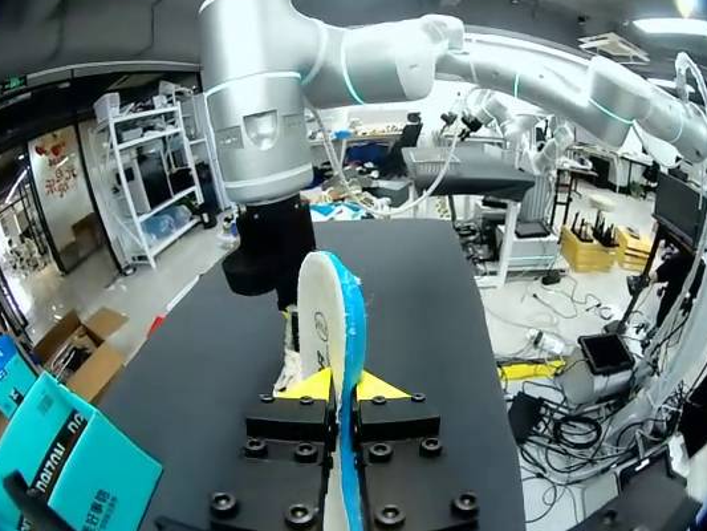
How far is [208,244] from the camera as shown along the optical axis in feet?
9.40

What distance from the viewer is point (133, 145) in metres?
2.11

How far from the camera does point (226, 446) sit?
0.29 meters

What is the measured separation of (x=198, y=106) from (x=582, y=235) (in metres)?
4.71

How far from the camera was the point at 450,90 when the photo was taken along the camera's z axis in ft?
11.84

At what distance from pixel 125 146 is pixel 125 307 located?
1.63m

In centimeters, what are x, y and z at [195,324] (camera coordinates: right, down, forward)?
(-33.9, 12.7, 52.6)

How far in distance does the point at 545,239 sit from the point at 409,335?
1691 mm

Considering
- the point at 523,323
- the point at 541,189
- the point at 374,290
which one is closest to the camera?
the point at 374,290

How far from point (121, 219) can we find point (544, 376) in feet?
12.89

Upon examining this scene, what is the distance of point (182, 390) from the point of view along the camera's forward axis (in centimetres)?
37.2

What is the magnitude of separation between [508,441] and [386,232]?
0.64 meters

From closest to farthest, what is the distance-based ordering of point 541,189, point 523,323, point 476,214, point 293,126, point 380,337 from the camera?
point 293,126, point 380,337, point 523,323, point 541,189, point 476,214

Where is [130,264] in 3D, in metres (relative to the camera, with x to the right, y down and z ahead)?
(-2.700, -0.017, 2.622)

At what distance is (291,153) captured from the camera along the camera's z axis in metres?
0.24

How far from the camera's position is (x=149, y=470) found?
219mm

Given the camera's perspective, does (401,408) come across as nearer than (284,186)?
Yes

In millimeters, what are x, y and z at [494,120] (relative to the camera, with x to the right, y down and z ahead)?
(774, -795, 1249)

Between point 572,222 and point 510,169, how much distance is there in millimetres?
1178

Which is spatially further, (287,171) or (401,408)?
(287,171)

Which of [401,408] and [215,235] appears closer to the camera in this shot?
[401,408]

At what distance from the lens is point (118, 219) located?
2327 mm

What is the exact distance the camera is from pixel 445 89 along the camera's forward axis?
142.76 inches
